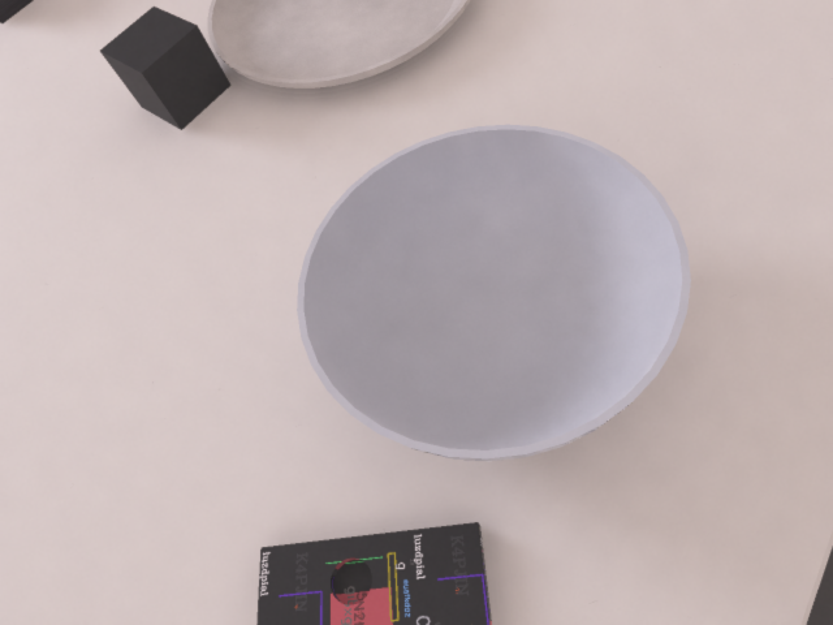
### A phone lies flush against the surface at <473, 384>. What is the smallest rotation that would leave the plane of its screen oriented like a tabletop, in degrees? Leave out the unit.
3

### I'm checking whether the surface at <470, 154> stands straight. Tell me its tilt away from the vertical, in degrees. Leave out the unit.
16

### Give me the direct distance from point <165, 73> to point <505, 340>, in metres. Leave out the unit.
0.282

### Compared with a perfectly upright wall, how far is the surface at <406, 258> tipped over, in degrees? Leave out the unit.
43

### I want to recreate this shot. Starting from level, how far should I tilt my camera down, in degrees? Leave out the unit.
58

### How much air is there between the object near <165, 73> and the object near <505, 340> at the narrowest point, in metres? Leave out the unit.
0.191

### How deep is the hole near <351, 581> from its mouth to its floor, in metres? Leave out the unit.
0.005

